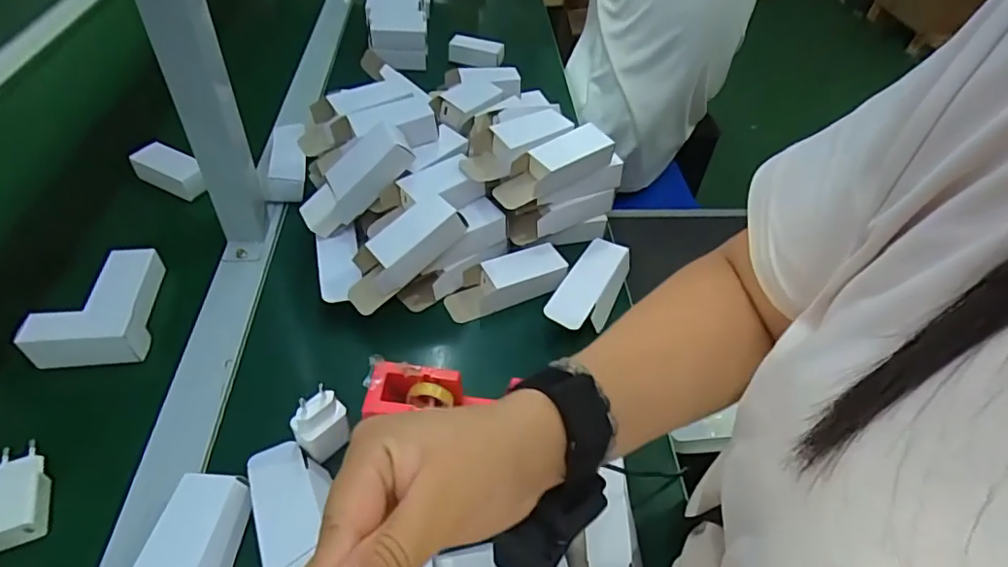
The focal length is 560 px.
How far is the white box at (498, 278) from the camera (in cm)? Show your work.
Endpoints: (444, 304), (565, 260)
Physical size ≈ 14.1 cm
Apparent size = √((565 - 444)² + (304 - 260)²) = 129 px
Depth = focal length × physical size / apparent size = 560 × 14.1 / 129 = 61.2 cm
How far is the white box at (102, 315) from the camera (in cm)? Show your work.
Endpoints: (13, 340), (152, 339)
Physical size ≈ 13.7 cm
Apparent size = √((152 - 13)² + (340 - 339)²) = 139 px
Depth = focal length × physical size / apparent size = 560 × 13.7 / 139 = 55.2 cm
